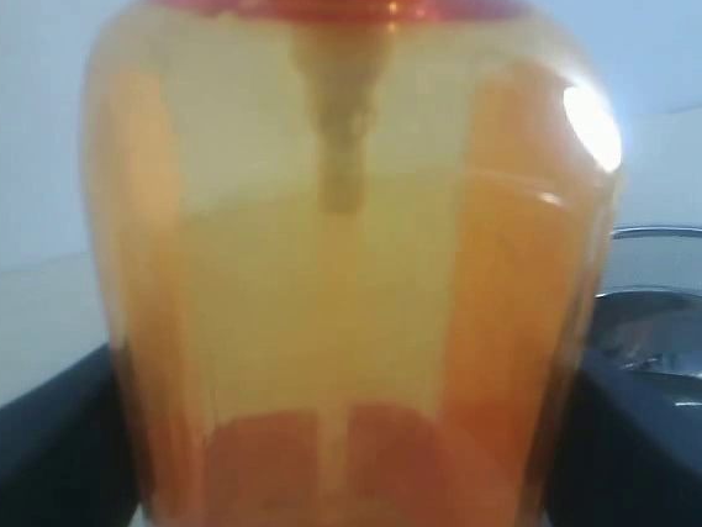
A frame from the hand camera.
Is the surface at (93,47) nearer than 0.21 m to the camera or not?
Nope.
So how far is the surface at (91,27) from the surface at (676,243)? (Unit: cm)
Straight line: 35.1 cm.
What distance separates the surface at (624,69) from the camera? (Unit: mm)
617 mm.
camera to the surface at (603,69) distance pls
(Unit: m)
Roughly 0.600 m.
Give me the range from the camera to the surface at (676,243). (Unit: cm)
Depth: 29.0 cm.
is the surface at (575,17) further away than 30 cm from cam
Yep.
